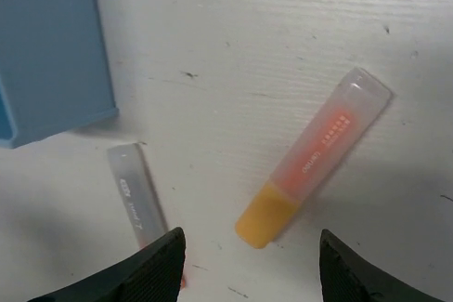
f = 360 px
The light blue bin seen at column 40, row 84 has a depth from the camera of 181 millimetres.
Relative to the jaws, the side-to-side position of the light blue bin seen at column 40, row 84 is 108 millimetres to the left.
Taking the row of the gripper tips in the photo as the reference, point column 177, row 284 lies below it.
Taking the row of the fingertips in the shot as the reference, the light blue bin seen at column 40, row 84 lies above it.
